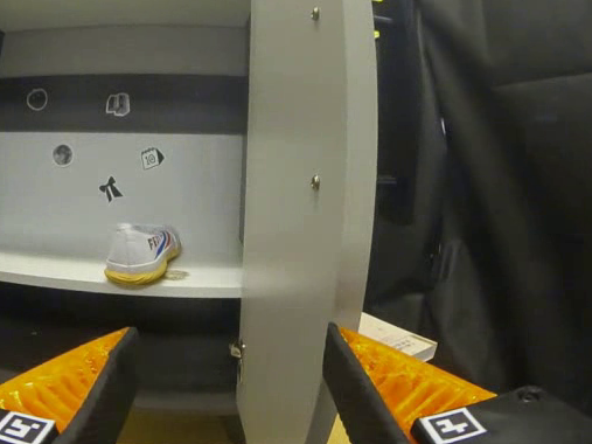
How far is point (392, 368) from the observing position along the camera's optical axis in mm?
120

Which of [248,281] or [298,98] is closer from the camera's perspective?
[298,98]

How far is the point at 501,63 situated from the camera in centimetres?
80.2

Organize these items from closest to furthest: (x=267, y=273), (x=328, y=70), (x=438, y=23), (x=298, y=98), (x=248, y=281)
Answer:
(x=328, y=70) → (x=298, y=98) → (x=267, y=273) → (x=248, y=281) → (x=438, y=23)

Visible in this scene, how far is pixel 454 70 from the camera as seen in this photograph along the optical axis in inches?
38.89

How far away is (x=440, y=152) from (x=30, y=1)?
1.156 meters

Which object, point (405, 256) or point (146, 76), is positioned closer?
point (146, 76)

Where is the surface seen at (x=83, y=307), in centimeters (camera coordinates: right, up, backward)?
(-39.0, -19.8, -61.2)

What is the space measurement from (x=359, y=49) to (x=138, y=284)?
0.369 meters

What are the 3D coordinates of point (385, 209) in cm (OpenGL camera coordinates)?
(28.8, 3.9, -117.4)

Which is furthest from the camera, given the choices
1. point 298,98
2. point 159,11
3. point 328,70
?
point 159,11

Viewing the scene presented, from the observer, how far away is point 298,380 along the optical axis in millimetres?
215

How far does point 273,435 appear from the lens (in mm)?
264

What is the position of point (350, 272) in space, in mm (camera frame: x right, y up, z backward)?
(25, -26, -169)

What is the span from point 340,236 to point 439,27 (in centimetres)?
119.6

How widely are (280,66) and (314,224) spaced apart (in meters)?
0.149

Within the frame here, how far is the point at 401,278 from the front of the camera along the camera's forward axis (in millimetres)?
1190

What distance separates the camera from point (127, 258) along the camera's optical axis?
387 millimetres

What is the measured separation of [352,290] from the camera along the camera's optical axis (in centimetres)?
17.1

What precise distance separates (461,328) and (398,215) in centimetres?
45.6

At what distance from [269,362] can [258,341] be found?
4.6 centimetres

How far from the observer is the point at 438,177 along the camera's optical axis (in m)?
1.134

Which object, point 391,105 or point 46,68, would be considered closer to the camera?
point 46,68
